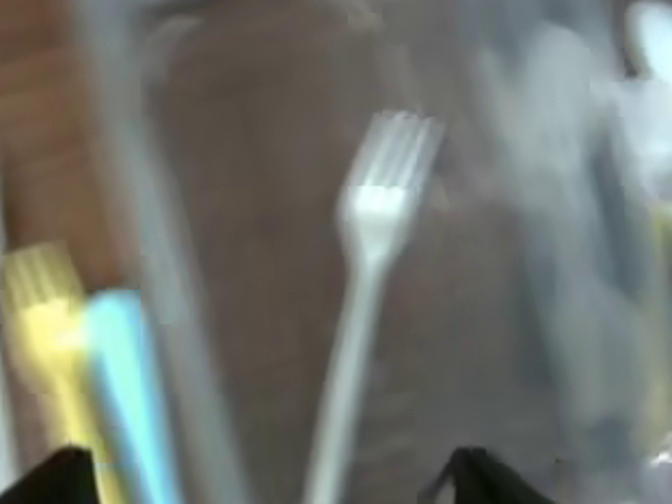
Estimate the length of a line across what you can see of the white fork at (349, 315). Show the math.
Actual span ≈ 15.5 cm
Edge pixels: (309, 462), (405, 112)
Apparent span = √((405 - 309)² + (462 - 112)²) = 363 px
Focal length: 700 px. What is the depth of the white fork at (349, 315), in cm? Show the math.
Distance = focal length · actual span / apparent span = 700 · 15.5 / 363 = 29.9 cm
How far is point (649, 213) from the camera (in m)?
0.32
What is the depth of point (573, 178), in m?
0.31
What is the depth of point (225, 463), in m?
0.29
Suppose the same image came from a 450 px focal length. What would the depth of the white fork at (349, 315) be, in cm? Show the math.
Distance = focal length · actual span / apparent span = 450 · 15.5 / 363 = 19.2 cm
